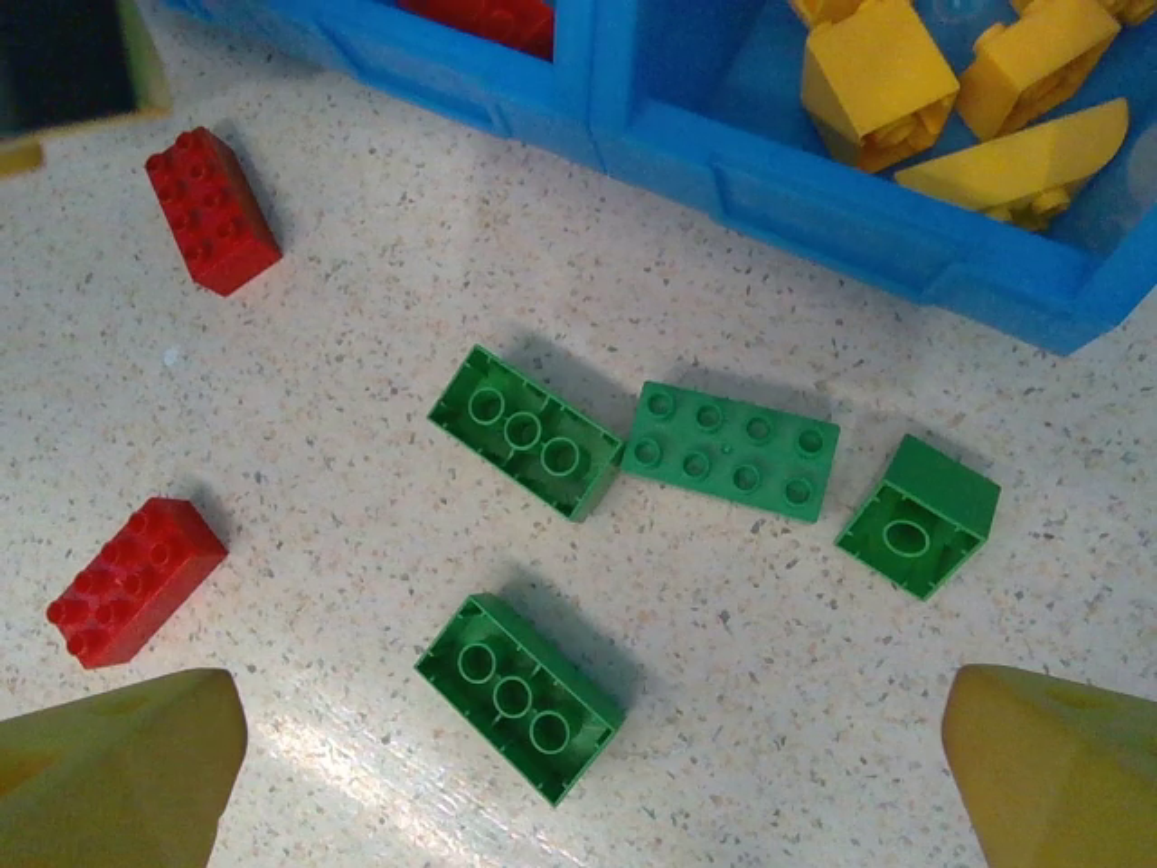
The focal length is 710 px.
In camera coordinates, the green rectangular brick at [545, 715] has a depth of 225 mm.
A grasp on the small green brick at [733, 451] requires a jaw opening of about 30 mm.
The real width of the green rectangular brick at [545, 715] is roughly 36 mm.
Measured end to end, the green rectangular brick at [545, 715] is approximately 64 mm.
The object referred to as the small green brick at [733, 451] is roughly 62 mm long.
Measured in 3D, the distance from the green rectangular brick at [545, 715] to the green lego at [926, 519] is 131 mm.
